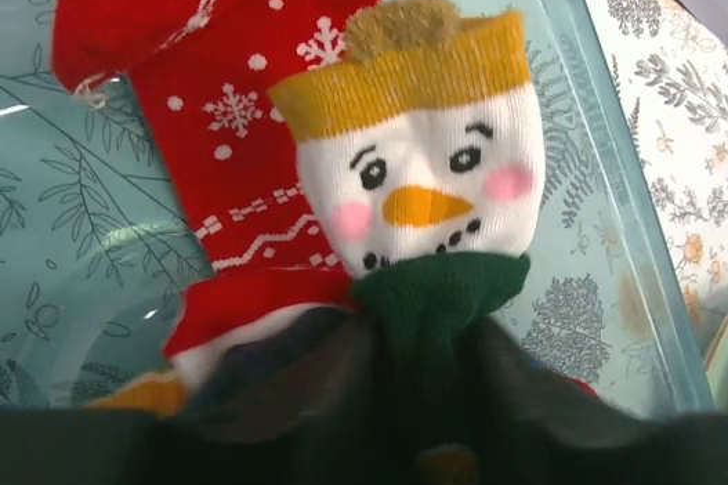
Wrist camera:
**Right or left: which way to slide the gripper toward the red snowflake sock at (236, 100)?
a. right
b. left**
b

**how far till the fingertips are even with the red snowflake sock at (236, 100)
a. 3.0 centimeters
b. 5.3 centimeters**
b

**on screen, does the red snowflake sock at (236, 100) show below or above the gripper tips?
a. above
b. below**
a

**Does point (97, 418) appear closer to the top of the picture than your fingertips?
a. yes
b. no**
b

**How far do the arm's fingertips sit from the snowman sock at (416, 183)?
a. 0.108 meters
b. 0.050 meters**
b

